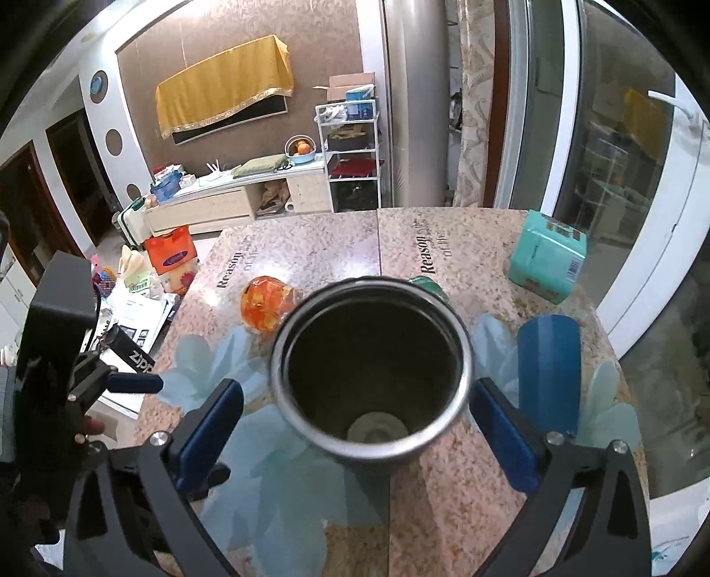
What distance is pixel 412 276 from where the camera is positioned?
1.183 ft

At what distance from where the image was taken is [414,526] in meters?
0.169

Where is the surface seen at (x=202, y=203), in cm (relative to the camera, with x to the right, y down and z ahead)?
(-114.1, -72.9, 167.5)

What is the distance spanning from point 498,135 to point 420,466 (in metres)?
1.494

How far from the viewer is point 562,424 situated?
0.532ft

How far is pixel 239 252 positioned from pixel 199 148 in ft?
6.326

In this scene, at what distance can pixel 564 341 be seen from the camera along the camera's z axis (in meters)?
0.197

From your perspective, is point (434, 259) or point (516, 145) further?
point (516, 145)

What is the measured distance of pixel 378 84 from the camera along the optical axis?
118.8 cm

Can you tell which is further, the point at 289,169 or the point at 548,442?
the point at 289,169

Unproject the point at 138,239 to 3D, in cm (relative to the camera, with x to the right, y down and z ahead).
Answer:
(-208.4, -60.3, 192.7)

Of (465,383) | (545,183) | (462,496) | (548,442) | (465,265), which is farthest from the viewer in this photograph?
(545,183)

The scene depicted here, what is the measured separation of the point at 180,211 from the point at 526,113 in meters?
2.381

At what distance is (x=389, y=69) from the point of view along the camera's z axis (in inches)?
40.46

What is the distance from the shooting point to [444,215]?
0.455 metres

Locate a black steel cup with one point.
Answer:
(370, 377)

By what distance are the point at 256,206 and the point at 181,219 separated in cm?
69.1

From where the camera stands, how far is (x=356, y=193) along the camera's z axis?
64.98 inches

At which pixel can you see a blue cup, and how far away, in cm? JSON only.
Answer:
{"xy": [550, 368], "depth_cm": 19.3}

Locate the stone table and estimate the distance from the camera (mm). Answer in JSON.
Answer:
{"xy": [311, 239], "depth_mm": 440}
